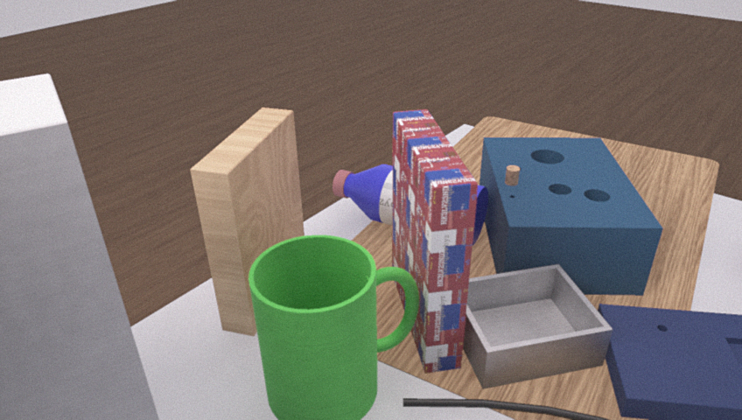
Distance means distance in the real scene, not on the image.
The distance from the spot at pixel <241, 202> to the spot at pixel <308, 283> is 7.9 cm.
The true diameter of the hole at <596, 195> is 2.3 cm.
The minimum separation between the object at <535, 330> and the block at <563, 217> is 0.6 cm.
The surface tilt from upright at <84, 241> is 0°.
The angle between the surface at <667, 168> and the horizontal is 0°.
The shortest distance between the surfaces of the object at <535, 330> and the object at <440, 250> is 0.6 cm.
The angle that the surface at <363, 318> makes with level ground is 90°.
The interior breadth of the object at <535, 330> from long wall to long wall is 7.4 cm.
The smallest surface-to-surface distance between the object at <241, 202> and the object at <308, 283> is 4.2 cm.
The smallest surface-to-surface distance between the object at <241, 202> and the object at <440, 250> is 9.1 cm.
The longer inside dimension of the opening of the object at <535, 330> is 9.1 cm.
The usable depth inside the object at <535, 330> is 3.4 cm.
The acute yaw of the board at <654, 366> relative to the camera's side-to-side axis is 8°.
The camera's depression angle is 32°.
